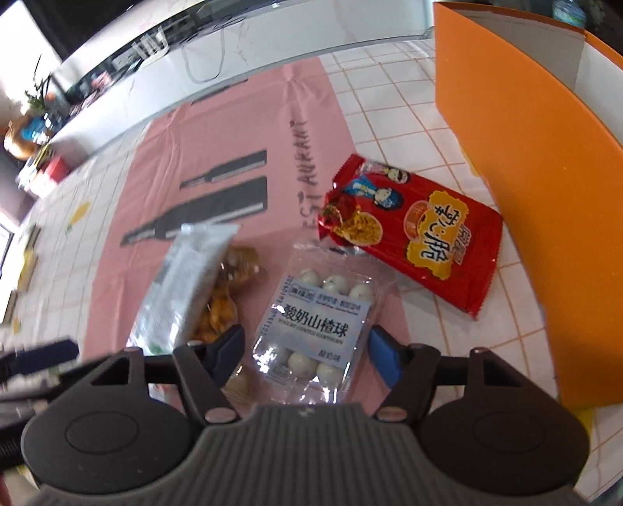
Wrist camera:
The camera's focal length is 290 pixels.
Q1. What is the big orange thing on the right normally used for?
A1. Holding or carrying things.

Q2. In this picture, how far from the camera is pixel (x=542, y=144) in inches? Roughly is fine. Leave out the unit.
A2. 4

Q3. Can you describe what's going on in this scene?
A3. A black two-fingered gripper is poised over a white tiled surface with a pink mat printed with dark cutlery shapes. Several packaged items lie on and around the mat, including a shiny red packet and clear plastic packs. A big open orange box stands on the right, and assorted clutter is visible in the background at the upper left.

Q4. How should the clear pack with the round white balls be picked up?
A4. Grip it gently by its edges so the balls inside aren't crushed.

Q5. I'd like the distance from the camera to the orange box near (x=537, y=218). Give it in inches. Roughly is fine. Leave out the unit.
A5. 5

